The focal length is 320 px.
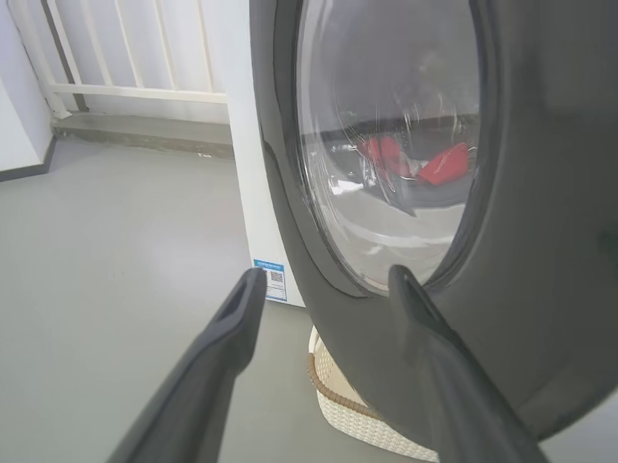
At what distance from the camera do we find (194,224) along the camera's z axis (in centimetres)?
100.3

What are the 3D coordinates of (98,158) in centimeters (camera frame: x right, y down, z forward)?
(-94.1, -32.6, 142.6)

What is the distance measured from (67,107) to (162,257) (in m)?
1.265

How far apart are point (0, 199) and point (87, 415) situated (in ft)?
3.531

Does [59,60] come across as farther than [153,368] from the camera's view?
Yes

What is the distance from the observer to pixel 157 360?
2.119 feet

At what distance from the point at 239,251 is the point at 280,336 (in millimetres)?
304

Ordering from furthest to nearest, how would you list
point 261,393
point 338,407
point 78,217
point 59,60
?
point 59,60 > point 78,217 > point 261,393 > point 338,407

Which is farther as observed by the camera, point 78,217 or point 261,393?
point 78,217

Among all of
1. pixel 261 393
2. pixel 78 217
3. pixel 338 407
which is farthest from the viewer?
pixel 78 217

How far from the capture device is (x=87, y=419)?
0.552 metres

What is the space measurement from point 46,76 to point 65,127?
0.241m

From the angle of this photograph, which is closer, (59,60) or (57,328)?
(57,328)

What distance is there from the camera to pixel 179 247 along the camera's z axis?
3.023 feet

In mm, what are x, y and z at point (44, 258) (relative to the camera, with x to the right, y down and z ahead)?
(-734, 76, 892)

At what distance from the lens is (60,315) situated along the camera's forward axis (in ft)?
2.400

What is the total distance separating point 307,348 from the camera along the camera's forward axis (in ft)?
2.112

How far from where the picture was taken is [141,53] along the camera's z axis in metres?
1.315

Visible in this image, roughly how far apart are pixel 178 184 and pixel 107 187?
0.273 metres

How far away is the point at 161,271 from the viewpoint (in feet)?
2.785

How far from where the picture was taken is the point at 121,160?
139.0 centimetres

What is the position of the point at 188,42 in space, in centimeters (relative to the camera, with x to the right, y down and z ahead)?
(-47.7, -74.8, 123.5)

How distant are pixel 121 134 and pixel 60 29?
51.3cm
